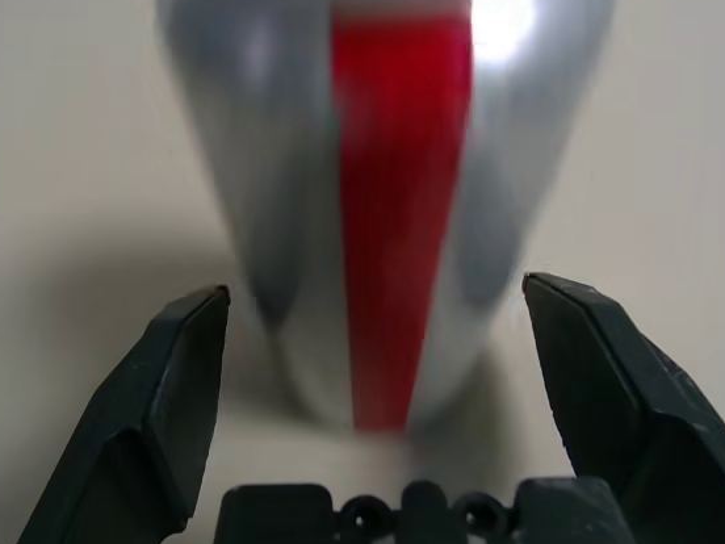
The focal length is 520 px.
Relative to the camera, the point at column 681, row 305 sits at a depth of 16.4 cm.
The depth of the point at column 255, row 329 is 15.9 cm.
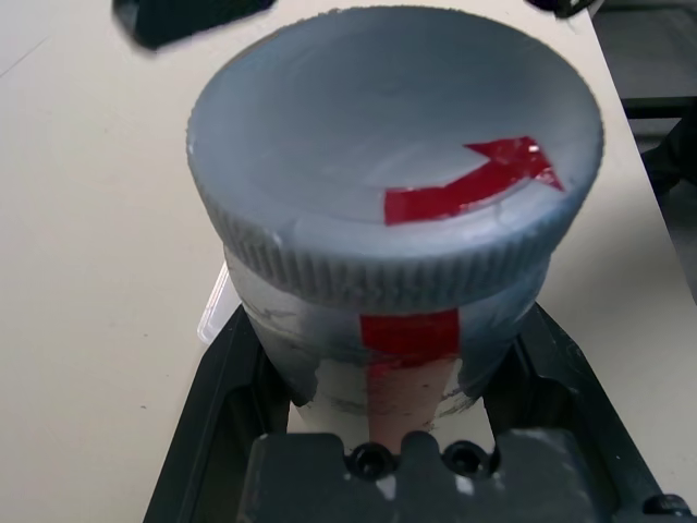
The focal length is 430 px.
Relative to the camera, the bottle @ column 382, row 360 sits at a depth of 6.5 cm.
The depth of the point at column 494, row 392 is 9.6 cm.
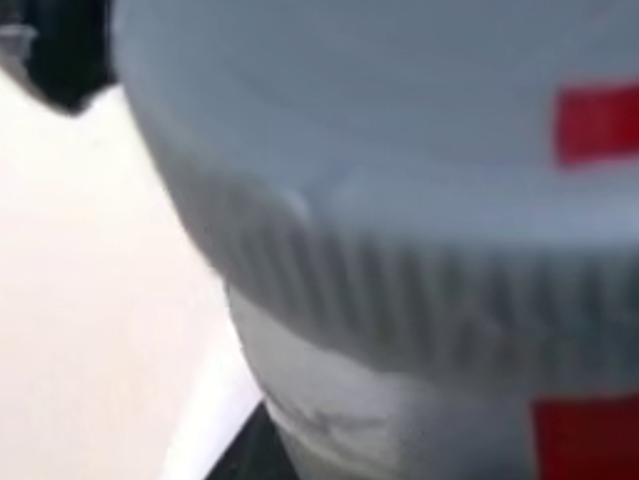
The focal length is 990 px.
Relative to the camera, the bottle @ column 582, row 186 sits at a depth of 4.9 cm.
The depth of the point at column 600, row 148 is 4.9 cm.
